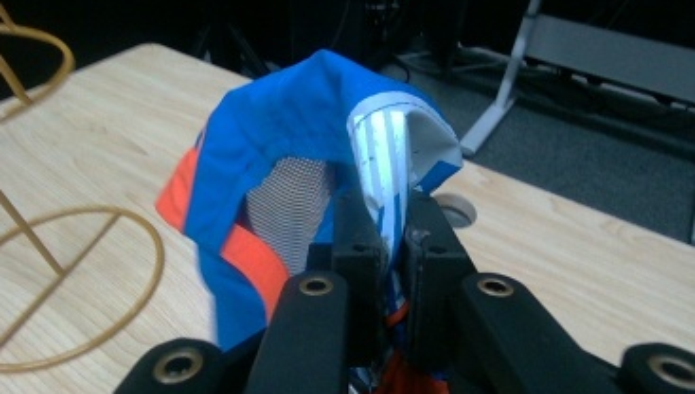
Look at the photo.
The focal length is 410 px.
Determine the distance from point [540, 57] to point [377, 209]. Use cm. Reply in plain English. They're about 167.3cm apart.
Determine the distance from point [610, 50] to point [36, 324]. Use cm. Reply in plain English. They're about 167.5cm apart.
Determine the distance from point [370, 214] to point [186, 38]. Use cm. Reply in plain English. They're about 160.9cm apart.
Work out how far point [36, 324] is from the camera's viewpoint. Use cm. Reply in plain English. 29.9cm.
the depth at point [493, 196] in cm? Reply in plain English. The camera is 43.1cm from point [493, 196].
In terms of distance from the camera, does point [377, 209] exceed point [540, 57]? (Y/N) N
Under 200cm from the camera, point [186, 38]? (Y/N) Y
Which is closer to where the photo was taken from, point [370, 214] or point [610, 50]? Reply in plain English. Point [370, 214].
